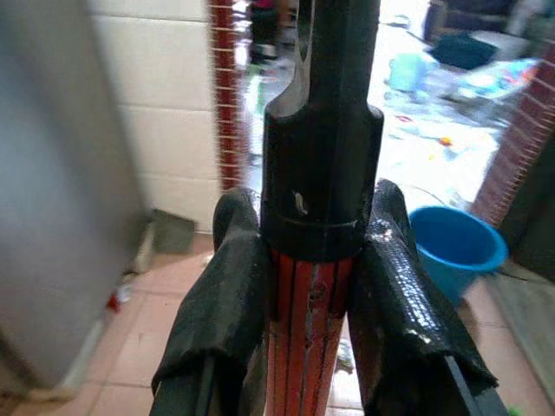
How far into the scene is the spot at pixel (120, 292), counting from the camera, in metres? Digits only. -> 1.07
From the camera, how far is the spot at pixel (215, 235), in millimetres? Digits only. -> 111
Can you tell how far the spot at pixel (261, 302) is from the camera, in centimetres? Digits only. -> 6
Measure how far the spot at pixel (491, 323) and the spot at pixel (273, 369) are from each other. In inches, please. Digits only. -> 46
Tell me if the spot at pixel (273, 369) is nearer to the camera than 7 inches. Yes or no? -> yes
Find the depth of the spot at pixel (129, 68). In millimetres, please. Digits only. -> 969
